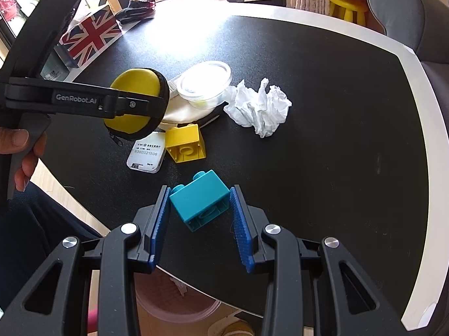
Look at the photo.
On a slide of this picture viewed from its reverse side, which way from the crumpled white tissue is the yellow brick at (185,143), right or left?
right
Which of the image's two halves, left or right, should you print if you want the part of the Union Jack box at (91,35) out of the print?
right
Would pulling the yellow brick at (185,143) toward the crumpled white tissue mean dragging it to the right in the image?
yes
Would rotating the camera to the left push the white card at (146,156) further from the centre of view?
no
